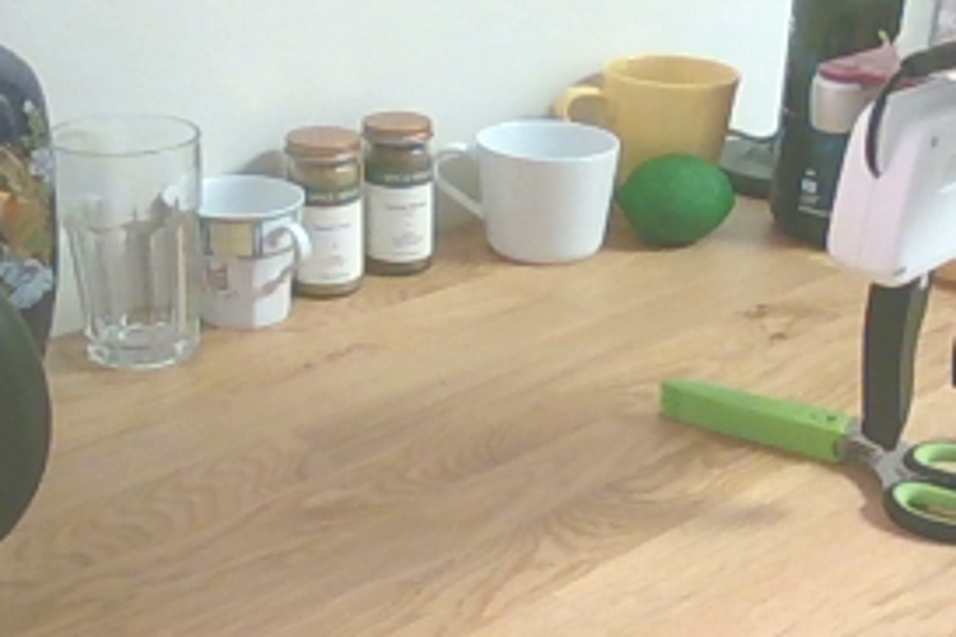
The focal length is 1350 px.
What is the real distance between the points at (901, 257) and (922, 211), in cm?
2.2
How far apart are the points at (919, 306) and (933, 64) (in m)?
0.11
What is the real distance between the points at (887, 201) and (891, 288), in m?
0.07
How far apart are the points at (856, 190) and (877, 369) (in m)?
0.11
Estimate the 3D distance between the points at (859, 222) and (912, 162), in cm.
3.4
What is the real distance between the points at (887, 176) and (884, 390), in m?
0.13
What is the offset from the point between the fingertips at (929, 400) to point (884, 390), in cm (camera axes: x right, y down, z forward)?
-3.4, -0.7, -4.4
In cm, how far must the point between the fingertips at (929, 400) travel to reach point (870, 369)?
6.2
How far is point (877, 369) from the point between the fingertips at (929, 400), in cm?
6.3
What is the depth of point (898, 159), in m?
0.56
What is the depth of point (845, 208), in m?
0.58
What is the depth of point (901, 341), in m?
0.63
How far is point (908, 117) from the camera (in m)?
0.56
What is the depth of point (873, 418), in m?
0.66
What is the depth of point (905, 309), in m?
0.62
